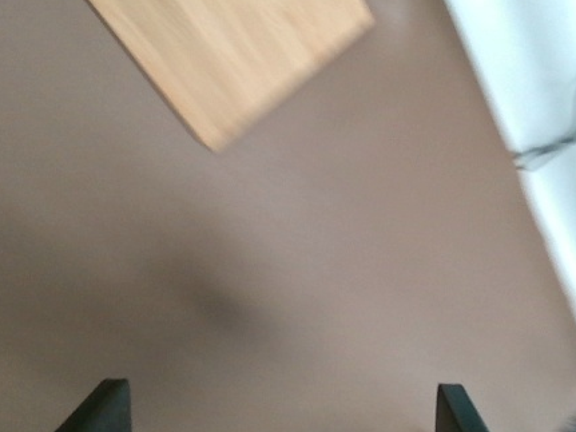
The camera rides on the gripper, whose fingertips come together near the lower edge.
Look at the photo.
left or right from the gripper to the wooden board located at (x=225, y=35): left
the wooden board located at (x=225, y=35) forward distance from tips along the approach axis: 37.4 centimetres
